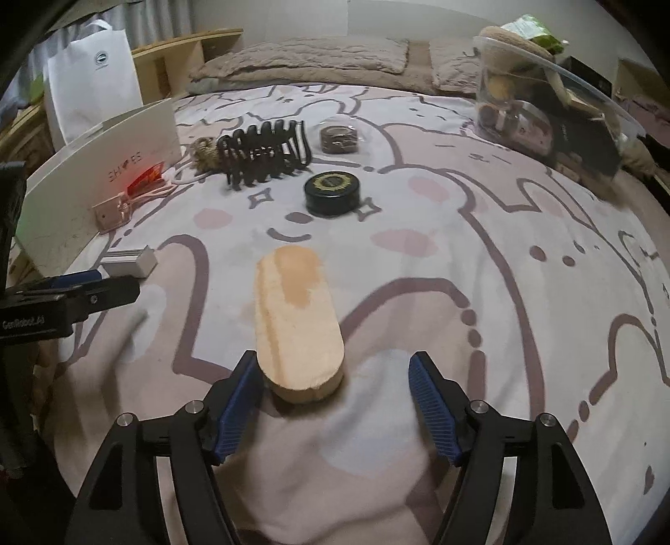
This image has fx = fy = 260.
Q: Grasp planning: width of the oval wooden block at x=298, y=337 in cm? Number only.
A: 3.8
